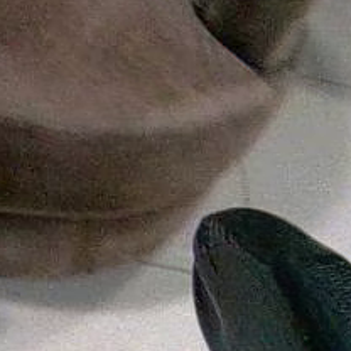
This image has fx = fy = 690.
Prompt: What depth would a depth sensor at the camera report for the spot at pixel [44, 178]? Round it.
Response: 28 inches

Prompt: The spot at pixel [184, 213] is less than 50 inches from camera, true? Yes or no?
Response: yes

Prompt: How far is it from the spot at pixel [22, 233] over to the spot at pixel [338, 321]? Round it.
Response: 30 inches

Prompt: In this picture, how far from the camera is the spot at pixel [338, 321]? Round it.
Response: 3 inches

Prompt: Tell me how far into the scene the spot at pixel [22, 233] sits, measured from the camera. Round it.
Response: 32 inches

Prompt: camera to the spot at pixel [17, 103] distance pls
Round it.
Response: 25 inches

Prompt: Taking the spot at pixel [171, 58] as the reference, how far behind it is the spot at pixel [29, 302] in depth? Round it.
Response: 7 inches

